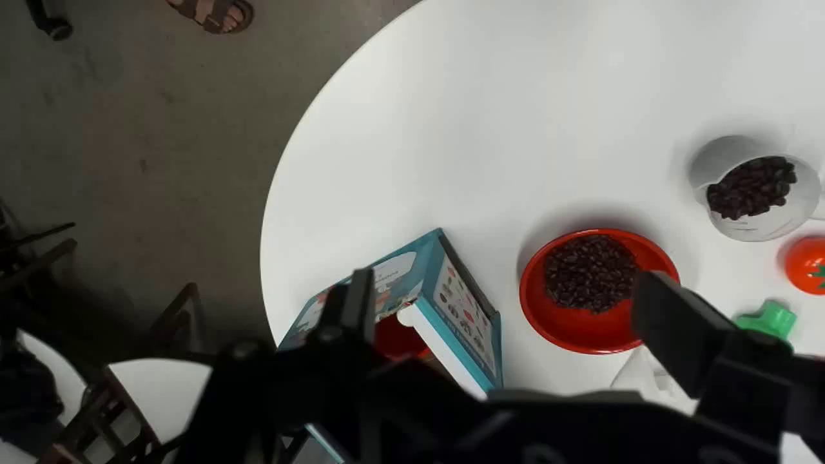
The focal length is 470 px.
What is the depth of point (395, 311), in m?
0.458
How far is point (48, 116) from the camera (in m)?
1.554
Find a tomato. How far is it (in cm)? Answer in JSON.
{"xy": [807, 265], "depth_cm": 47.4}
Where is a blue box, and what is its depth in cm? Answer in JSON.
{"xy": [464, 309], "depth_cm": 51.8}
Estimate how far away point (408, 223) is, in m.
0.595
